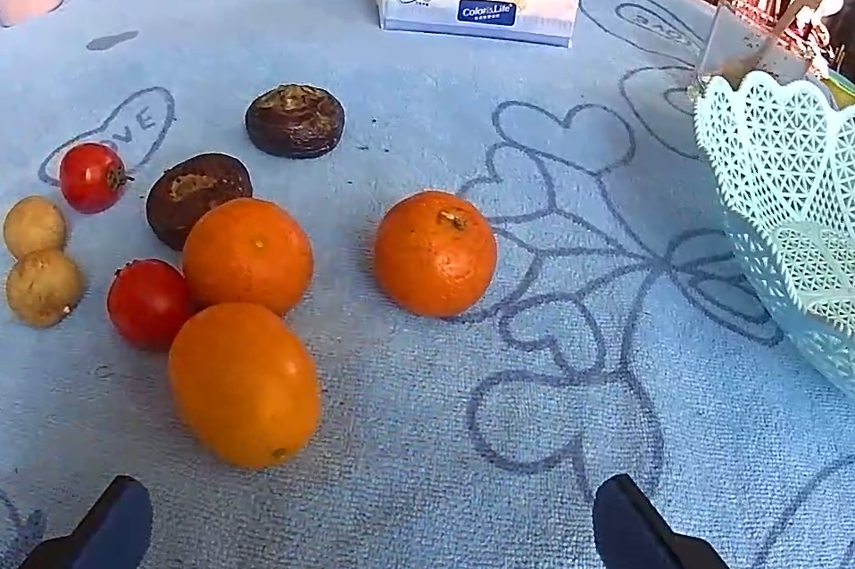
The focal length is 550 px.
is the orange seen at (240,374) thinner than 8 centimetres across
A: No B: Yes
B
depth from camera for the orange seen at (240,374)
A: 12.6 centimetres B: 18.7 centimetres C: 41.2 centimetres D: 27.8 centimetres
A
